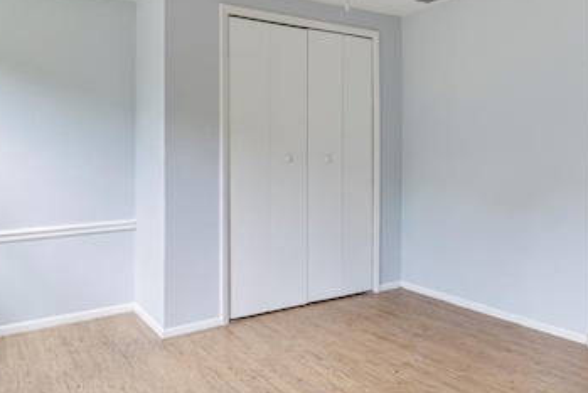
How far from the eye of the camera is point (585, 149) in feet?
10.2

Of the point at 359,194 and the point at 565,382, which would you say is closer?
the point at 565,382

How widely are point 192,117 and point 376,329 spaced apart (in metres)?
1.98

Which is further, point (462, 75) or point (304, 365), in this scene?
point (462, 75)

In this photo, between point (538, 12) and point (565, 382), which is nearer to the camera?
point (565, 382)

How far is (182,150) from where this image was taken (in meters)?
3.70

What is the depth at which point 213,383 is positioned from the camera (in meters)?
2.98

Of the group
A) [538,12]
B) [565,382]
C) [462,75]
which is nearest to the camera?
[565,382]

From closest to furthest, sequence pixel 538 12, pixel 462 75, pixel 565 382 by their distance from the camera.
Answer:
pixel 565 382
pixel 538 12
pixel 462 75

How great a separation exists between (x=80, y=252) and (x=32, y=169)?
69cm

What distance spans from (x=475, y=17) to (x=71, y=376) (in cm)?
364

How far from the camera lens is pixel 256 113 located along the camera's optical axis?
13.0 feet

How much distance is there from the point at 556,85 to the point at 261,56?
212cm

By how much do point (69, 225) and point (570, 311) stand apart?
3.60 metres

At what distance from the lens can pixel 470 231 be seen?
3999 mm

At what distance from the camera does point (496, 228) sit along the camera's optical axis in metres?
3.77

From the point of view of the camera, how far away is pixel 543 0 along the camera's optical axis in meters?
3.30

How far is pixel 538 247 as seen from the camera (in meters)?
3.46

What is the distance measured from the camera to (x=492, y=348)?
3.25 meters

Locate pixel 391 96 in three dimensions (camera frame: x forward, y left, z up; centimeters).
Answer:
(462, -89, 90)

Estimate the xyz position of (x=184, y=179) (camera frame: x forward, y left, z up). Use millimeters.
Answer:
(3725, 742, 123)

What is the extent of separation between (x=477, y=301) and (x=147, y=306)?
8.23 ft

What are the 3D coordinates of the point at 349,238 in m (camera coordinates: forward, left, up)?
(4.48, -0.49, -0.36)
